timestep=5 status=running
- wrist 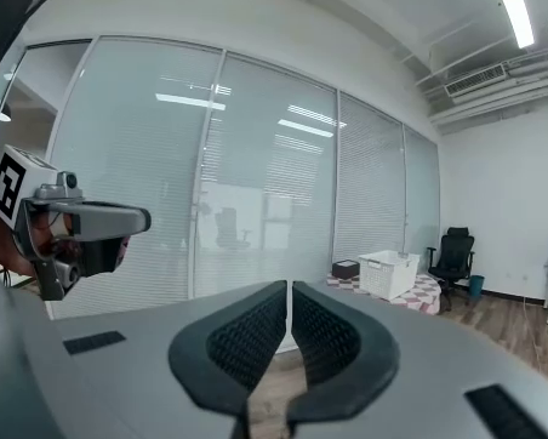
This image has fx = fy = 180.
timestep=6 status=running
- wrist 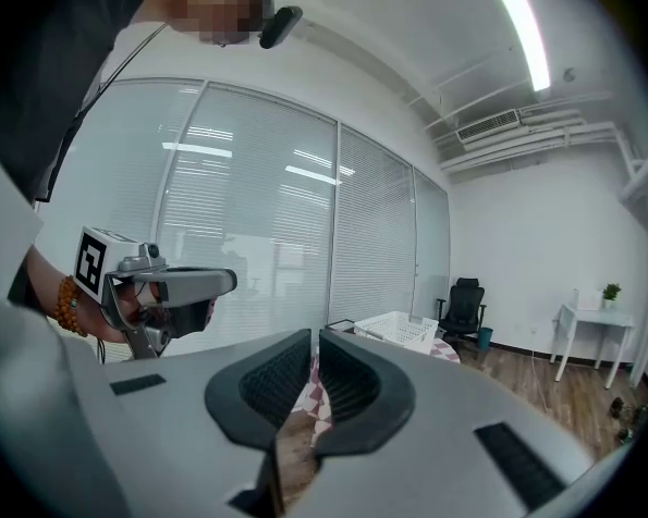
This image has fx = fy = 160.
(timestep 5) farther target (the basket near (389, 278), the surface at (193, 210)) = the surface at (193, 210)
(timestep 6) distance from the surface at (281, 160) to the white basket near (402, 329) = 1.2 m
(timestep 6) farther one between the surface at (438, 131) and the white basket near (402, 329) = the surface at (438, 131)
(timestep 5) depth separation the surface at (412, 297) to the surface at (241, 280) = 0.5 m
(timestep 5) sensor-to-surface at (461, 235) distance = 2.0 m
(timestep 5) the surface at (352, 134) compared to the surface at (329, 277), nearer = the surface at (329, 277)
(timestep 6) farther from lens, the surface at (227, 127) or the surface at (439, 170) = the surface at (439, 170)
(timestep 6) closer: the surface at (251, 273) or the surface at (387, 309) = the surface at (251, 273)
